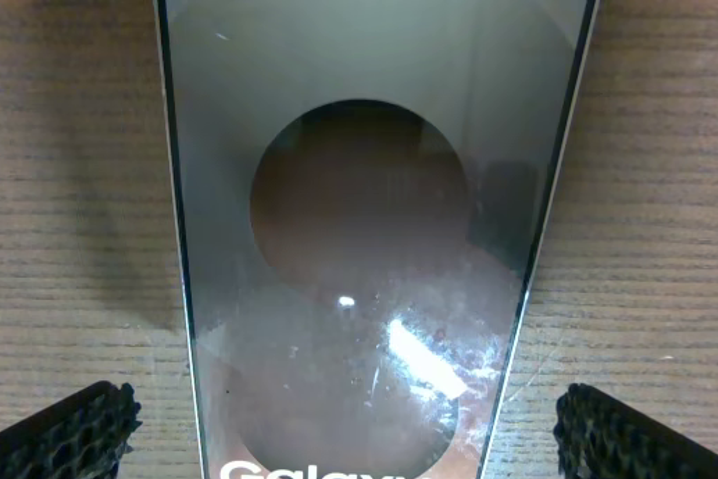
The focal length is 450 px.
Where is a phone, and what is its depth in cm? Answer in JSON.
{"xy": [368, 113], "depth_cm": 8.8}
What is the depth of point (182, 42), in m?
0.08
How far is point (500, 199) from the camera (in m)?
0.10
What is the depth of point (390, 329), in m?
0.11
